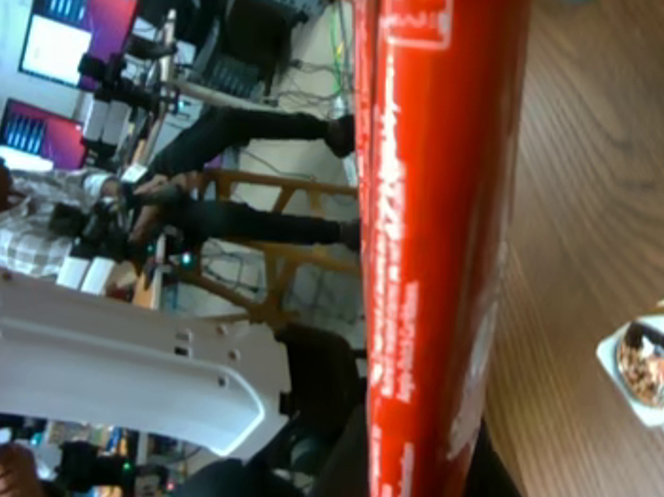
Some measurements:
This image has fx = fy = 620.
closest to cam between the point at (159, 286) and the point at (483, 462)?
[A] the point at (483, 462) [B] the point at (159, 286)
A
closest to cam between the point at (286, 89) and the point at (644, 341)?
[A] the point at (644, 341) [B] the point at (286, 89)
A
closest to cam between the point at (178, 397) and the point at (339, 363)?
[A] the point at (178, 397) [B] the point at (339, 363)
A
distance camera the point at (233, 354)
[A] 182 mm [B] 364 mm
B
